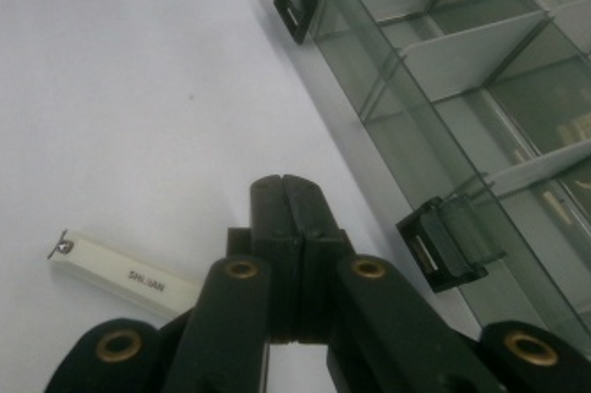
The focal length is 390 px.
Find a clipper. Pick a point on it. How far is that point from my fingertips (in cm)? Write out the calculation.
Where the fingertips would meet: at (276, 203), depth ≈ 11.2 cm
Clipper: at (124, 270), depth ≈ 11.8 cm
Forward = object depth − fingertip depth = 11.8 − 11.2 = 0.6 cm
Right of the fingertips ≈ -4.6 cm
Down from the fingertips ≈ 2.1 cm
Straight-line distance = √(forward² + right² + down²) = √(0.6² + (-4.6)² + 2.1²) = 5.1 cm
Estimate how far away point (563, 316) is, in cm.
9.3
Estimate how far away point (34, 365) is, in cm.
11.7
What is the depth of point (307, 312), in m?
0.075
